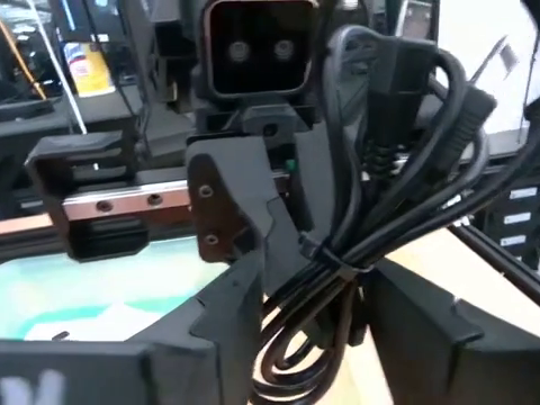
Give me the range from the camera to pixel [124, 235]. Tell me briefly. I'd estimate 15.6 centimeters.
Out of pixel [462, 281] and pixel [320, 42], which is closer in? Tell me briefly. Going with pixel [320, 42].
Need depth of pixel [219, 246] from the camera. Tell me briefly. Roughly 15.3 centimeters.
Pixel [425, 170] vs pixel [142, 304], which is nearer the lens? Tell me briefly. Pixel [425, 170], it seems.
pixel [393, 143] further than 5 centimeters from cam Yes.
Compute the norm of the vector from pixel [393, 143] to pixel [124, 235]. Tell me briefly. Roughly 11.7 centimeters.
